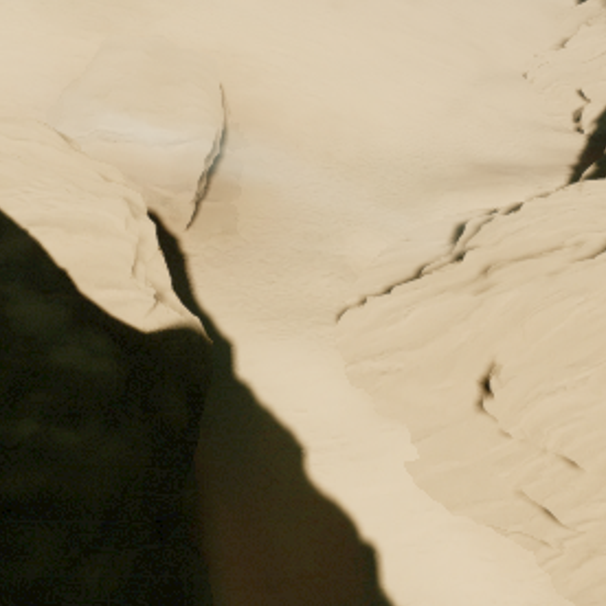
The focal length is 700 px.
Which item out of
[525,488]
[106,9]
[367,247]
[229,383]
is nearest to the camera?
[525,488]

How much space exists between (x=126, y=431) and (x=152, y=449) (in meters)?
1.01

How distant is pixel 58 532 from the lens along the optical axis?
18623mm

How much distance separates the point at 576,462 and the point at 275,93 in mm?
28299

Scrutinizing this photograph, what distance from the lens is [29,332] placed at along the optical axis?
18.9 meters

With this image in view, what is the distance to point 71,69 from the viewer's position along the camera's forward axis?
39343mm

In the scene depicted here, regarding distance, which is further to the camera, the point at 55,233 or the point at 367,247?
the point at 367,247

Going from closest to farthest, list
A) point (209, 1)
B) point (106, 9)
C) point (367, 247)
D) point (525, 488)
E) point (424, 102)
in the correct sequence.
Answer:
point (525, 488) < point (367, 247) < point (106, 9) < point (209, 1) < point (424, 102)

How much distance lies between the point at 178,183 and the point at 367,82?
18952 mm

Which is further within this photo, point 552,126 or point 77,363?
point 552,126

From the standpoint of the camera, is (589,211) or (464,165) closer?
(589,211)

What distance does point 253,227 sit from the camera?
37628mm

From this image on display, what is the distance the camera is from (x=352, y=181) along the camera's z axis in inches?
1615

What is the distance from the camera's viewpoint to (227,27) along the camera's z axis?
1753 inches

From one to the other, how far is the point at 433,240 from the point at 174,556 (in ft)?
66.9

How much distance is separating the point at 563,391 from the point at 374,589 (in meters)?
10.3

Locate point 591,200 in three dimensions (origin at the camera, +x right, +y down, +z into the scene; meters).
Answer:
(14.15, -5.10, 33.07)

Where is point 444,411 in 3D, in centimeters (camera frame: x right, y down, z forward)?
(600, 431, 3004)

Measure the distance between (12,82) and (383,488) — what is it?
28.4 metres

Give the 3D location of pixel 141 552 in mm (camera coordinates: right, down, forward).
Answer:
(-4141, 6304, 19979)

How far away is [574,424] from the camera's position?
25.6m

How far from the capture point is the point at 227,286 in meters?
34.4

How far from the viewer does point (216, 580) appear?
82.4 feet
